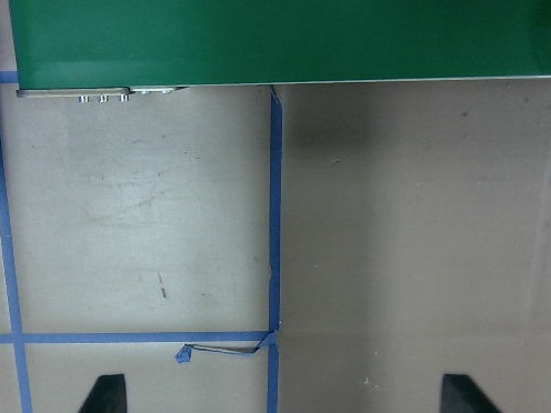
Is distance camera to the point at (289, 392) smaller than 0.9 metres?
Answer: yes
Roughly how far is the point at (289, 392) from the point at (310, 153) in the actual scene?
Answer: They're about 23.4 centimetres apart.
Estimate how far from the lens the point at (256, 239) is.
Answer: 46.3 centimetres or so.
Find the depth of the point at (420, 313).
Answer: 49.1 centimetres from the camera.
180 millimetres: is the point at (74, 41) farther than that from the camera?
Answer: yes
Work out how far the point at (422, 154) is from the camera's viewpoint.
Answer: Approximately 45.4 centimetres.
